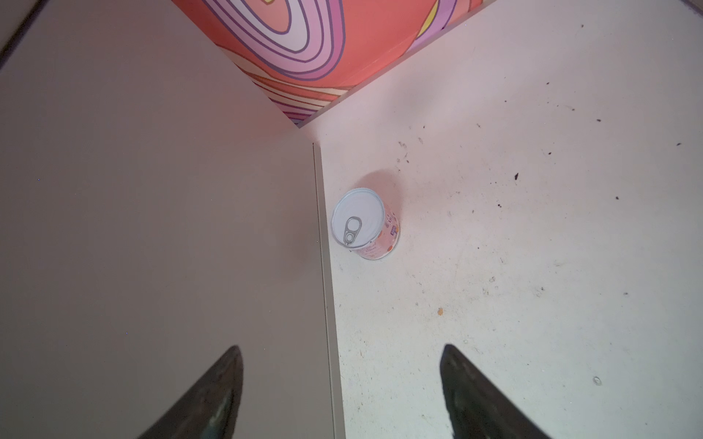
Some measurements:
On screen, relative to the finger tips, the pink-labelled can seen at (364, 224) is higher.
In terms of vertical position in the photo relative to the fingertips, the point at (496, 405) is further down.
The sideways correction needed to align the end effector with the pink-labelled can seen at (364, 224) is 36 mm to the right.
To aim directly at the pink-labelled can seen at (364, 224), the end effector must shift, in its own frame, down.
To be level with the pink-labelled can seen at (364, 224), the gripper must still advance 200 mm.
